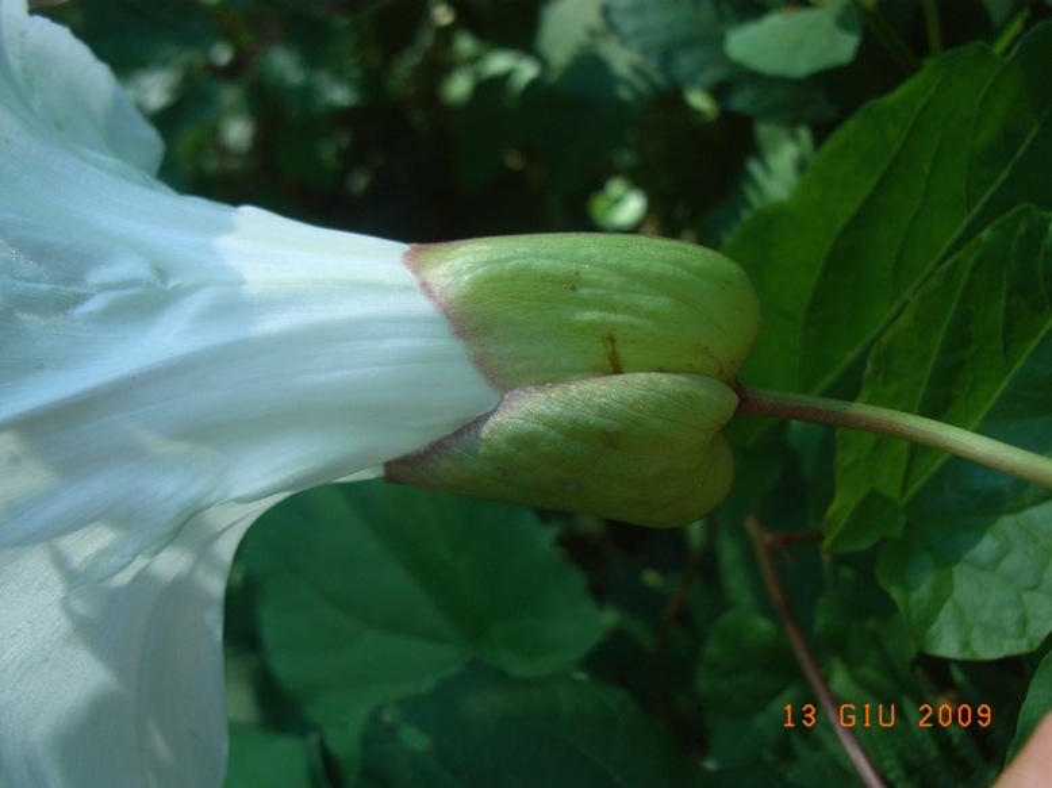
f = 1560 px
Depth of the blurred leaf at (406, 596) from the viewer? Give it in inches. Format: JSON
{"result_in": 7.2}
What does the blurred leaf at (406, 596) measure across? Give it in inches. Format: JSON
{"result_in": 1.5}
